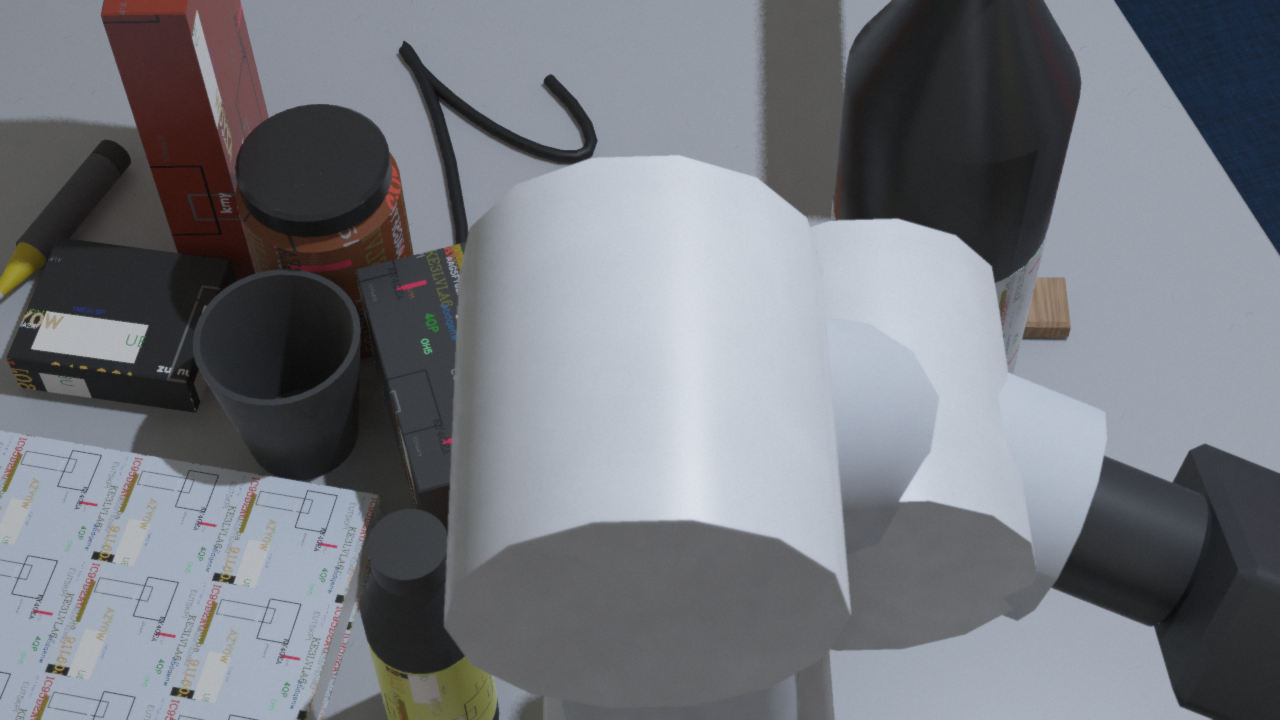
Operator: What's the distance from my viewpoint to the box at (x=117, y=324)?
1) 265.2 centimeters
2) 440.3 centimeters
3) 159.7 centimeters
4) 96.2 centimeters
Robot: 4) 96.2 centimeters
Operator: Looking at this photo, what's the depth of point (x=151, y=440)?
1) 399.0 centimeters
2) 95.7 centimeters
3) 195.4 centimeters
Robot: 2) 95.7 centimeters
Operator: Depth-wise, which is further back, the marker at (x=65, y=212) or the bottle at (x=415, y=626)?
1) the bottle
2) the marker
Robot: 2) the marker
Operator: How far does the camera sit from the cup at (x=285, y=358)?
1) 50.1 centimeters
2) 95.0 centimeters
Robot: 2) 95.0 centimeters
